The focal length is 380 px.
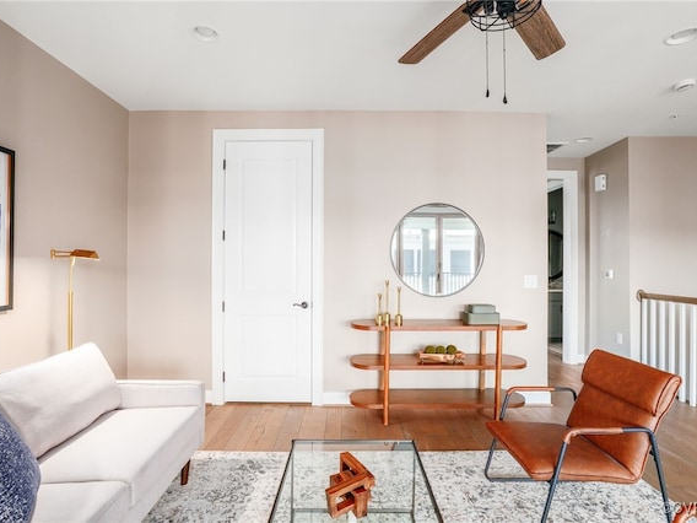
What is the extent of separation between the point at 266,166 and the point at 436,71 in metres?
1.59

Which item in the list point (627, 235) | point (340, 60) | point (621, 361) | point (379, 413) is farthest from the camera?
point (627, 235)

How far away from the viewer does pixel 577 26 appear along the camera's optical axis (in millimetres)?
2152

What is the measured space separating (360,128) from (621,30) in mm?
1891

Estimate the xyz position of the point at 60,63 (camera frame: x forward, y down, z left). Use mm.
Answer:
(2529, -1342, 1950)

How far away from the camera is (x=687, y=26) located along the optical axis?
7.08ft

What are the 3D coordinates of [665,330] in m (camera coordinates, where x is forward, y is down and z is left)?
(3.78, 0.69, -3.15)

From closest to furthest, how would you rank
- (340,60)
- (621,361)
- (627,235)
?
(621,361), (340,60), (627,235)

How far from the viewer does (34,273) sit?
232 centimetres

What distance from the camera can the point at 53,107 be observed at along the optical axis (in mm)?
2476

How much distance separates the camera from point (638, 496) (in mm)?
2079

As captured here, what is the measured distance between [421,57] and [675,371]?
12.4 ft

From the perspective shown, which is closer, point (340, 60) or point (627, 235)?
point (340, 60)

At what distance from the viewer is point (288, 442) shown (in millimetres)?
2672

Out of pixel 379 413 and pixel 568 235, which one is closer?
pixel 379 413

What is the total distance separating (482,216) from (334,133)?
5.03 ft

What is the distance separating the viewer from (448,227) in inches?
134

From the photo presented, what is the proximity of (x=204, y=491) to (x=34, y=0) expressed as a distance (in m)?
2.77

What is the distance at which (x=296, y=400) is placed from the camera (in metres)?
3.36

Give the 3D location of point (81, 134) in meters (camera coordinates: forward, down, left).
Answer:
(2.74, -0.93, 1.96)

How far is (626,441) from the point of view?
1752mm

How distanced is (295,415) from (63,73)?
120 inches

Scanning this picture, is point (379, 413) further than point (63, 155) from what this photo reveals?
Yes
